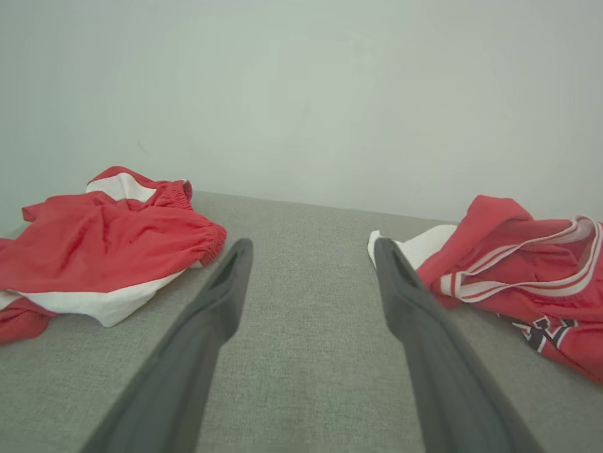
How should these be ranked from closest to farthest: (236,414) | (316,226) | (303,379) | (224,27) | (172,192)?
(236,414), (303,379), (172,192), (316,226), (224,27)

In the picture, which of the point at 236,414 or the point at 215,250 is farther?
the point at 215,250

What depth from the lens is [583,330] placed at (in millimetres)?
238

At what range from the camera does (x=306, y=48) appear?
0.55 meters

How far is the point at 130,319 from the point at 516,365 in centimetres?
31.6

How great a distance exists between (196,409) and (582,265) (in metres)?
0.34

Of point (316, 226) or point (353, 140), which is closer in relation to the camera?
point (316, 226)

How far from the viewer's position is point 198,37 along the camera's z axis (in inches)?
21.38

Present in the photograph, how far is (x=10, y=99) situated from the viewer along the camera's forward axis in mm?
585

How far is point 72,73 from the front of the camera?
0.57 meters

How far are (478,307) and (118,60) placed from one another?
27.09 inches

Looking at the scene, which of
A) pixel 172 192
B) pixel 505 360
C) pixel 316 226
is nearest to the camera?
pixel 505 360

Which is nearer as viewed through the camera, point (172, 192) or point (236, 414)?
point (236, 414)

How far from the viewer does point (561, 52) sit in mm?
541

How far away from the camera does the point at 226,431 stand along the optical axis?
180mm

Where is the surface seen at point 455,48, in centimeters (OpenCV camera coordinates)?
(27.8, -32.1, 54.4)

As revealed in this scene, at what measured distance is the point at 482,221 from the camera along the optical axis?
0.27 m

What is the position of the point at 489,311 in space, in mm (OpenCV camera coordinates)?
(184, 83, 285)

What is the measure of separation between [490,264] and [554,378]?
104 millimetres

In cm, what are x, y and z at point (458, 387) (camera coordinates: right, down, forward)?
(3.2, 3.2, 5.8)

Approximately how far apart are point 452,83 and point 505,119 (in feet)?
0.44

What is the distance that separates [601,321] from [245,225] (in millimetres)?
368

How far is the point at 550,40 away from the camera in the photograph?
21.03 inches
